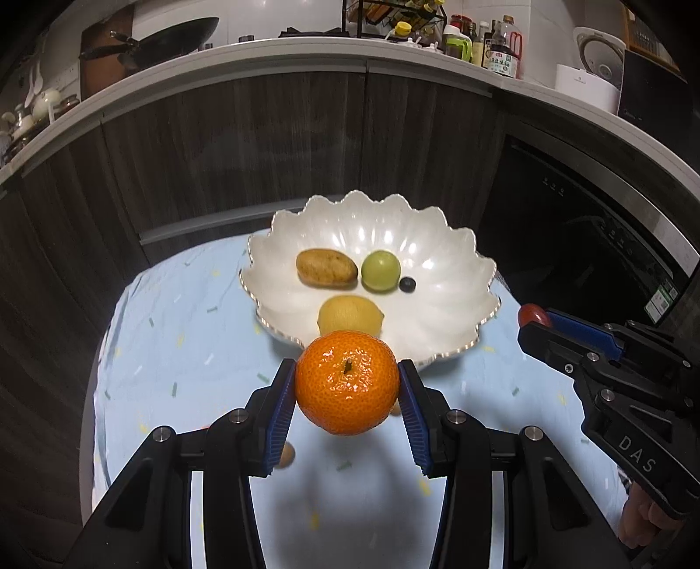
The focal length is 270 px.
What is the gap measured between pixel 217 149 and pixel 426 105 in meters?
0.479

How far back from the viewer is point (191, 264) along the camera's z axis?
35.7 centimetres

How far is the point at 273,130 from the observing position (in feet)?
1.529

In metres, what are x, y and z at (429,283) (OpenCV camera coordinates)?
(0.108, -0.019, 0.339)

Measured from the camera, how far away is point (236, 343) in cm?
27.3

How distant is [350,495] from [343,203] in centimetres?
35.7

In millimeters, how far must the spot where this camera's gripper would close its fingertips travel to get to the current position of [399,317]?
181

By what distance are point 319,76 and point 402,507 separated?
663 millimetres

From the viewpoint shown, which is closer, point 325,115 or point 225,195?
point 325,115

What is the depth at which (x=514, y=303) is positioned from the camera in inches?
12.35

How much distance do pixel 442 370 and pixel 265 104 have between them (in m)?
0.553

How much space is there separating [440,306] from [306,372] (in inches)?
9.63

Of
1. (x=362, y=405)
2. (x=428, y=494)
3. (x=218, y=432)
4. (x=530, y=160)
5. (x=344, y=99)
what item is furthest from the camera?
(x=530, y=160)

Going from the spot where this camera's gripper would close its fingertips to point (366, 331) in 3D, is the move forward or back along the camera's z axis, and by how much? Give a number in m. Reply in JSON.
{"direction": "forward", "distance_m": 0.109}

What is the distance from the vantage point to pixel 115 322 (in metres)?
0.262

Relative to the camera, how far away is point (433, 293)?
32.6 centimetres

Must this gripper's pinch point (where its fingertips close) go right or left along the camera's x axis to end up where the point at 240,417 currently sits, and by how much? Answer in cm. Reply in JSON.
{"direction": "left", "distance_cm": 3.3}

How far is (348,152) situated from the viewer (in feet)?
1.796

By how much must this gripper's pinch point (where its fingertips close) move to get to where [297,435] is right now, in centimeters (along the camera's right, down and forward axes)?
(-4.3, 8.5, 8.1)

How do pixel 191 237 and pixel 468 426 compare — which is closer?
pixel 468 426

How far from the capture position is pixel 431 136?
0.555m

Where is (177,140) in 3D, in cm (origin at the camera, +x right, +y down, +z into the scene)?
(-35.0, -32.5, 40.6)

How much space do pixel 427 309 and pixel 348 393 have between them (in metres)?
0.236

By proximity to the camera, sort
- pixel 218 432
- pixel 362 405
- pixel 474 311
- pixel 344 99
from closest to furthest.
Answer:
1. pixel 218 432
2. pixel 362 405
3. pixel 474 311
4. pixel 344 99

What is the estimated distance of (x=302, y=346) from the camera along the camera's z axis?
21.0 cm

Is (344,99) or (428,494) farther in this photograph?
(344,99)

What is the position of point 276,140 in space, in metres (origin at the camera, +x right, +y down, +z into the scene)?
(-0.148, -0.332, 0.484)
